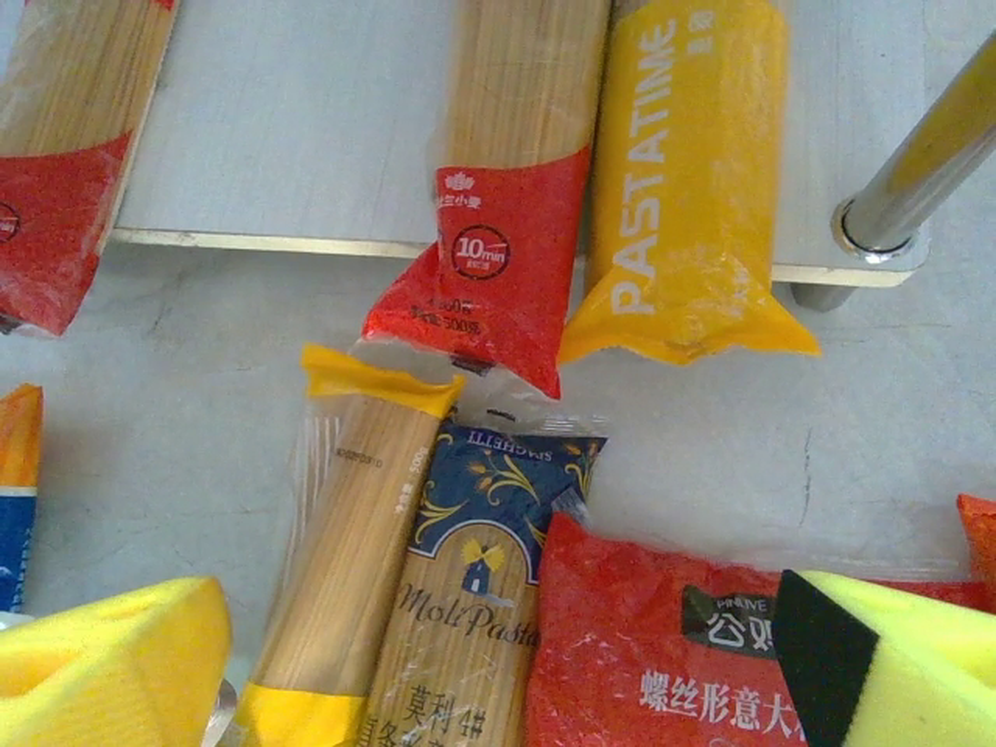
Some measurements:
(1) If the photo were rotated 180 degrees, which side would the red bag at (655,654) end up on, right or left?
[A] right
[B] left
Solution: B
(2) If the camera turned away from the yellow pack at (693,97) by mistake, from which edge of the view would the yellow pack leave, left or right?
[A] right
[B] left
Solution: A
(3) If this image were displayed normally, would the yellow pack show up on the right or left half?
[A] right
[B] left
Solution: A
